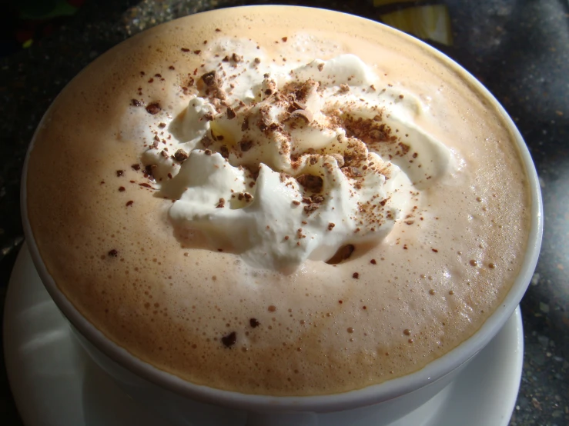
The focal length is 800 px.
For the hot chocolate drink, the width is 4 inches.
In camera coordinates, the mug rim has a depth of 6 inches.
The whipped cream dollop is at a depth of 7 inches.
